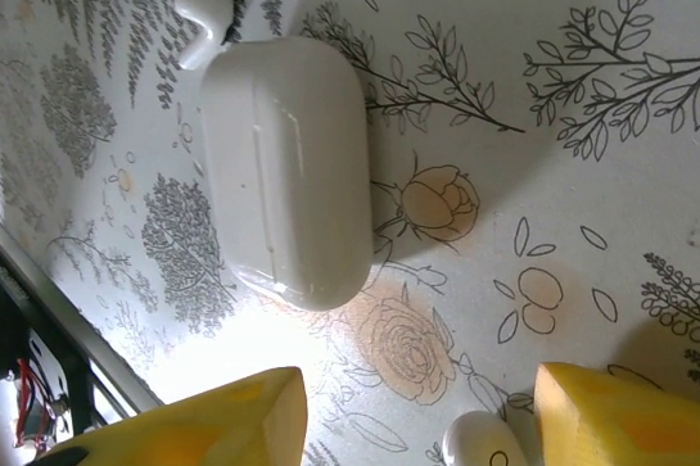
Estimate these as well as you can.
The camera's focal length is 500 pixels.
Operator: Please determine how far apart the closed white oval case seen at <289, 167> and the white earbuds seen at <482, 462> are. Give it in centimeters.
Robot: Approximately 6.8 cm.
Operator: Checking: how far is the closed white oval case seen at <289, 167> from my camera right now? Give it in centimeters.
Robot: Approximately 9.8 cm.
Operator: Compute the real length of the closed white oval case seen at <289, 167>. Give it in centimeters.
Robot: Approximately 5.6 cm.
